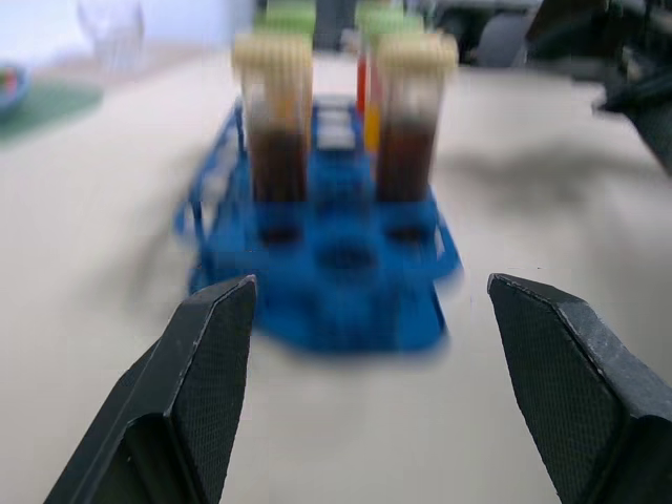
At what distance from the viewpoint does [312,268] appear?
0.600 feet

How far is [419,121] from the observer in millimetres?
207

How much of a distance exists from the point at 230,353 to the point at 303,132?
14.6cm

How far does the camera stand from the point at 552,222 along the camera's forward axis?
0.963 ft

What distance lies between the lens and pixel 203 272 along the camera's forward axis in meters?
0.226

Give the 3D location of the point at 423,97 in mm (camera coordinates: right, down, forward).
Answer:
(42, -76, 200)

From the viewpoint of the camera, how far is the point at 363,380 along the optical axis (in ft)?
0.593

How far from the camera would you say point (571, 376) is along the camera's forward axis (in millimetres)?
68

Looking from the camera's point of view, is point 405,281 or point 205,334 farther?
point 405,281

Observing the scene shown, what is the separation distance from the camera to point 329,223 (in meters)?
0.203

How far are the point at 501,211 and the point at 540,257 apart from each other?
5.7 cm

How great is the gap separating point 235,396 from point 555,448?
0.061m

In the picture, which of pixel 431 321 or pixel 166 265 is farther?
pixel 166 265

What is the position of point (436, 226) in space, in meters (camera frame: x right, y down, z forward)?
(0.049, -0.013, 0.204)

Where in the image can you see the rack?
(347,295)

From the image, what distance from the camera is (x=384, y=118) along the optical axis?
0.211 meters

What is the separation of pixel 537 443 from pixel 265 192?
16.9cm

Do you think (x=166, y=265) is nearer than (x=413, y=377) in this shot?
No
